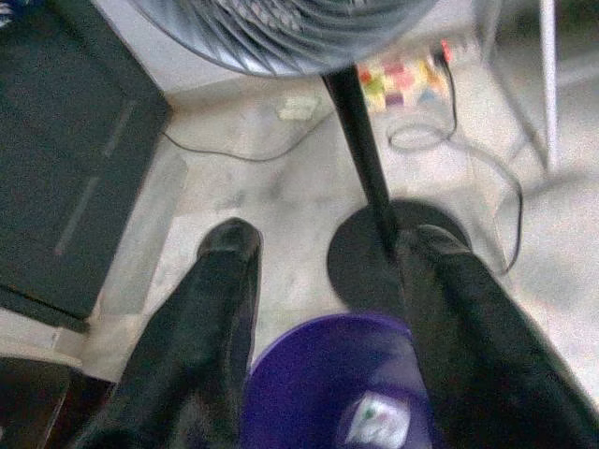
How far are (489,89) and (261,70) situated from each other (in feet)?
2.57

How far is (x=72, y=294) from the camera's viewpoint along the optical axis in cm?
89.4

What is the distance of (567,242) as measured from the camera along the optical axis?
2.160 feet

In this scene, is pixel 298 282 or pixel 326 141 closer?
pixel 298 282

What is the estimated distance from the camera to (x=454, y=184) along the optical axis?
0.79m

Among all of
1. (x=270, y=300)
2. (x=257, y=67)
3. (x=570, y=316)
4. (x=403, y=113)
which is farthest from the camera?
(x=403, y=113)

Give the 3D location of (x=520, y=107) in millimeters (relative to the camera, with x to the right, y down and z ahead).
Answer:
(484, -250, 828)

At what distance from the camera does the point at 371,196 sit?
582 mm

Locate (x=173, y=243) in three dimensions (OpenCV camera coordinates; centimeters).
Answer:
(-31.8, 5.6, 96.6)

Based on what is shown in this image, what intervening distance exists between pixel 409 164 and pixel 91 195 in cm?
78.1

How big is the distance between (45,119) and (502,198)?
3.291ft

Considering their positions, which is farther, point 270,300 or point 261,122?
point 261,122

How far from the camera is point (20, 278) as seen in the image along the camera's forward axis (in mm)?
801

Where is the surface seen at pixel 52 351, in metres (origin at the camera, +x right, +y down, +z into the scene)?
(-0.549, 0.289, 0.850)

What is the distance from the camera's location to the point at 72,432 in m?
0.37

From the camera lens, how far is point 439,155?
83.8 centimetres

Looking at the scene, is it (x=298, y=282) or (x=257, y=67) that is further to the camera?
(x=298, y=282)

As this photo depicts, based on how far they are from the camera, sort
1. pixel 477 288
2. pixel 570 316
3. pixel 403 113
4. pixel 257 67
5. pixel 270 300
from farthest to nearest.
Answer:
1. pixel 403 113
2. pixel 270 300
3. pixel 570 316
4. pixel 257 67
5. pixel 477 288

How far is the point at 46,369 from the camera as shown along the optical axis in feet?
1.25

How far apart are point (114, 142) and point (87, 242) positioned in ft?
0.95

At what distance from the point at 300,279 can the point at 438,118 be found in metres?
0.49

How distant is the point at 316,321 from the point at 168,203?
735mm

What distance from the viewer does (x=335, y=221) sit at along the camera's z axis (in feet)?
2.77
